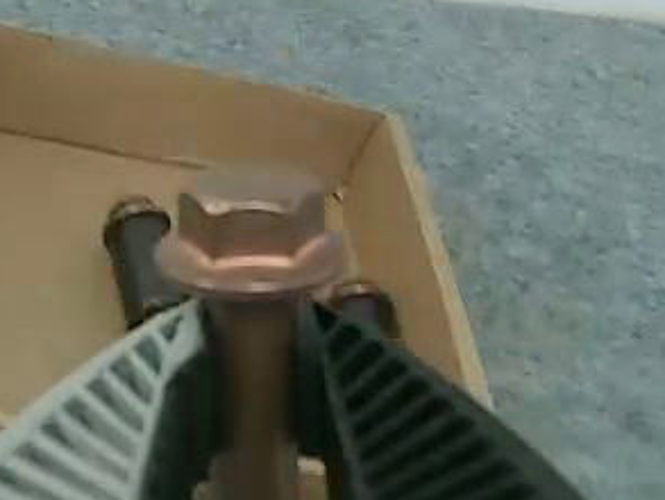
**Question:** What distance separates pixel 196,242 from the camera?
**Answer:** around 0.112m

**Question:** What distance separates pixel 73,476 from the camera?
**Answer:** around 0.094m

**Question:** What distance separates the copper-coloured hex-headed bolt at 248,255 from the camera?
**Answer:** around 0.109m

